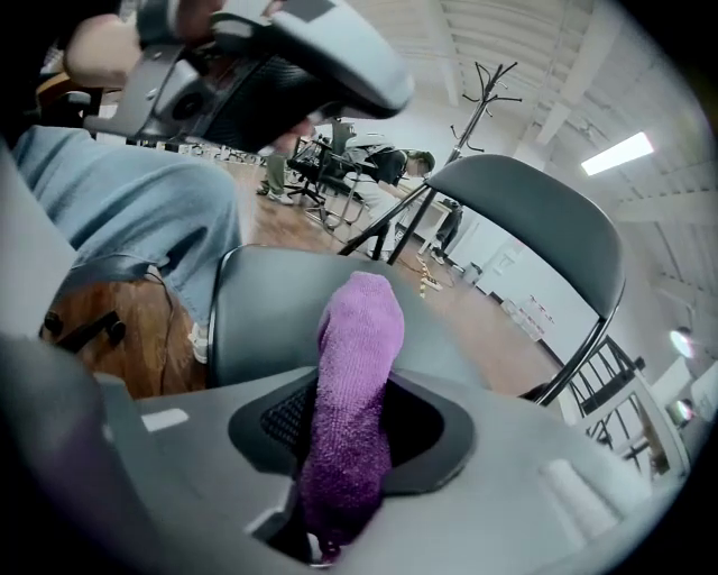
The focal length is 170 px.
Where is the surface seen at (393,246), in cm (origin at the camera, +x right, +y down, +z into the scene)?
(31.4, -31.8, 140.9)

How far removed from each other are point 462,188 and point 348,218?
1.919 metres

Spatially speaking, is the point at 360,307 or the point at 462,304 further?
the point at 462,304

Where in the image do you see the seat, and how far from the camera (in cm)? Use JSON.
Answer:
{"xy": [268, 303], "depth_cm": 18.3}

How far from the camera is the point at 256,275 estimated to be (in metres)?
0.205

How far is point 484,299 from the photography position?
85.53 inches

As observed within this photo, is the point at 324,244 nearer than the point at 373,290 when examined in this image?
No

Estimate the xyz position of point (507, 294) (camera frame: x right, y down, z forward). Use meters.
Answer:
(2.609, 0.192, 2.349)

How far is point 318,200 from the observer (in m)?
1.961

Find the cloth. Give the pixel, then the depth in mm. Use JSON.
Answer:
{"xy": [360, 382], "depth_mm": 71}

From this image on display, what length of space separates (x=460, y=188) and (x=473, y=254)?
2.849 metres

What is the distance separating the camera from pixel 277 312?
0.180 metres

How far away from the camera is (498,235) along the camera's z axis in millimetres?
2212

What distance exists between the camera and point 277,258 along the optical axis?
248mm

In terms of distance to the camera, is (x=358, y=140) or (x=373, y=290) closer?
(x=373, y=290)

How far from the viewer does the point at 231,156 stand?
2.812 meters

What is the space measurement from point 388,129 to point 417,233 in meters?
2.169

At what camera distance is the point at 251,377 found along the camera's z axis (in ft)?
0.390

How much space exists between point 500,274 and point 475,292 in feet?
2.288
